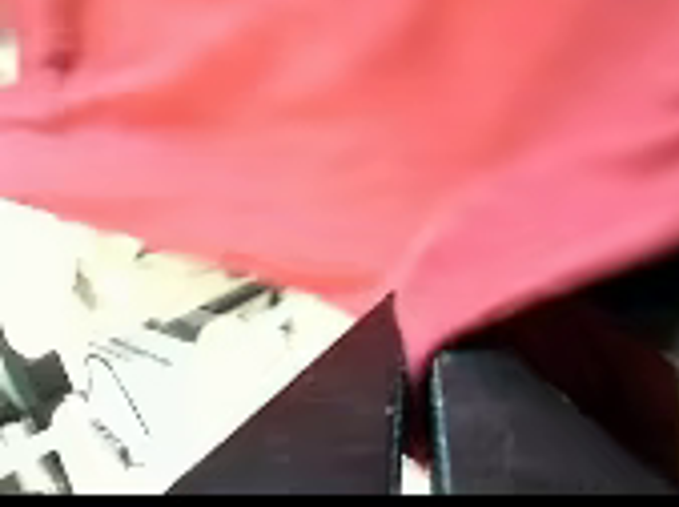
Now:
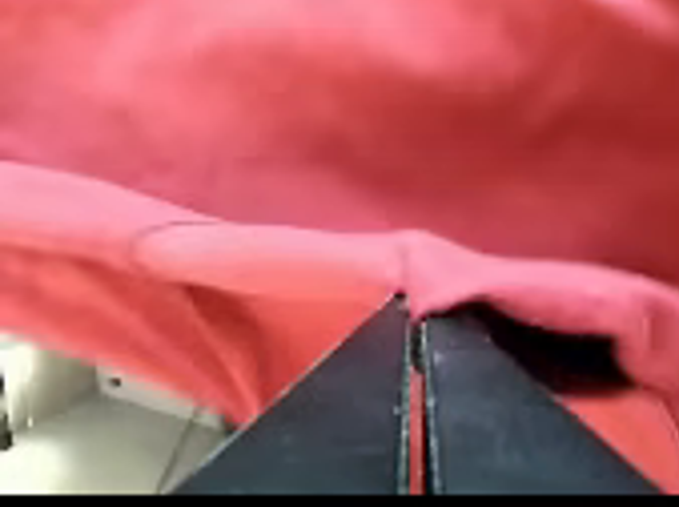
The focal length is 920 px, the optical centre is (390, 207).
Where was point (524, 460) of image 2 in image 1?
on the gripper
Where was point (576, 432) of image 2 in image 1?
on the gripper
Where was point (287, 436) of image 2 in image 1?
on the gripper
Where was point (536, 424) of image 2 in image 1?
on the gripper
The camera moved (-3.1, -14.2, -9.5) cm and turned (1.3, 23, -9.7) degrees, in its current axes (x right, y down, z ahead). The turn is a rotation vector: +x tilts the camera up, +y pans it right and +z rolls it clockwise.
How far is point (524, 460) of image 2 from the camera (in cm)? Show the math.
In image 1: it moves with the camera, so can't triangulate
Depth ≈ 10.6 cm
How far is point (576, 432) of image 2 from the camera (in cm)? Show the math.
In image 1: it moves with the camera, so can't triangulate
Depth ≈ 11.4 cm
